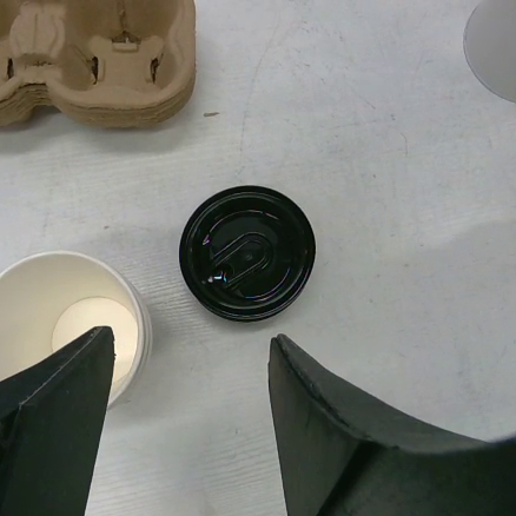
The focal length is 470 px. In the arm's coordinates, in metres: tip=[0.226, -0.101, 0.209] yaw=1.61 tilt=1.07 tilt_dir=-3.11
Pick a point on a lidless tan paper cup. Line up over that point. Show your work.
Lidless tan paper cup: at (54, 295)
Spot straight below the gripper: (197, 359)
Error right in the image: about -0.087 m
Error up in the image: about 0.036 m
Image right, in the arm's axes = (cos(yaw), sin(yaw)) = (cos(1.61), sin(1.61)) = (-0.039, 0.999)
Image up, in the arm's axes = (-sin(yaw), cos(yaw)) = (-0.999, -0.039)
Move = error right * image right + error up * image up = -0.087 * (-0.039, 0.999) + 0.036 * (-0.999, -0.039) = (-0.033, -0.088) m
Target = tip + move = (0.226, -0.101) + (-0.033, -0.088) = (0.193, -0.189) m
Length of the move = sqrt((-0.033)^2 + (-0.088)^2) = 0.094 m
Lined up before the move (within 0.02 m)? 0.094 >= 0.02, so no
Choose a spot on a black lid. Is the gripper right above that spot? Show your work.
Black lid: at (247, 242)
Spot straight below the gripper: (197, 359)
Error right in the image: about 0.034 m
Error up in the image: about 0.079 m
Image right, in the arm's axes = (cos(yaw), sin(yaw)) = (cos(1.61), sin(1.61)) = (-0.039, 0.999)
Image up, in the arm's axes = (-sin(yaw), cos(yaw)) = (-0.999, -0.039)
Move = error right * image right + error up * image up = 0.034 * (-0.039, 0.999) + 0.079 * (-0.999, -0.039) = (-0.080, 0.031) m
Target = tip + move = (0.226, -0.101) + (-0.080, 0.031) = (0.146, -0.070) m
Length of the move = sqrt((-0.080)^2 + 0.031^2) = 0.086 m
Lined up (within 0.02 m)? 0.086 >= 0.02, so no
